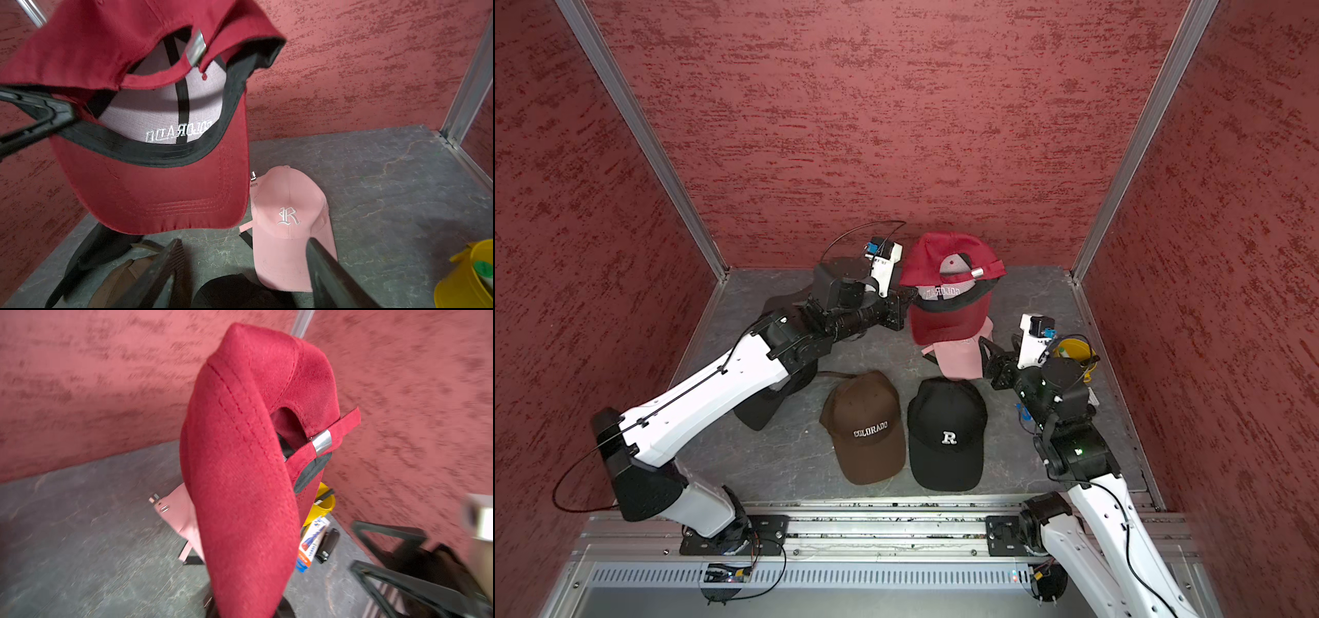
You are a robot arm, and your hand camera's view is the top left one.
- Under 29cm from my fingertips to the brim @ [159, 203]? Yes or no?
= Yes.
